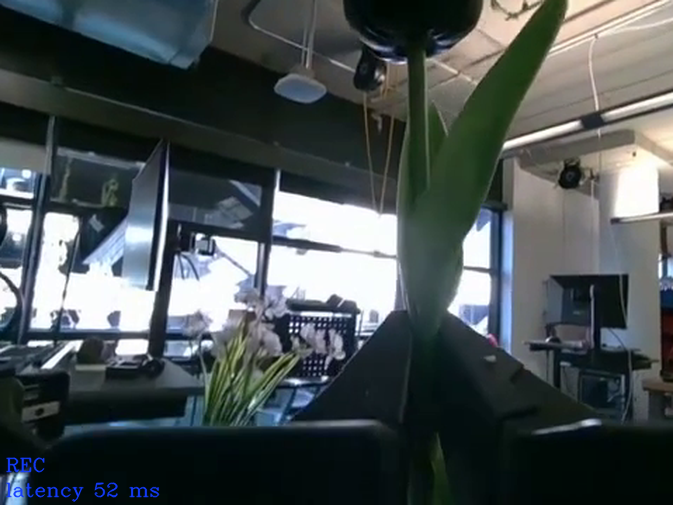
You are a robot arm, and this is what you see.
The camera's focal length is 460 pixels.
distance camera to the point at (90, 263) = 312cm
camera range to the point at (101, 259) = 308cm
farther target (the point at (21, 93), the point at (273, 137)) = the point at (273, 137)
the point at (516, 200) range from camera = 529cm
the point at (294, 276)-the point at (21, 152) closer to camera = the point at (21, 152)
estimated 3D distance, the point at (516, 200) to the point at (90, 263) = 439cm
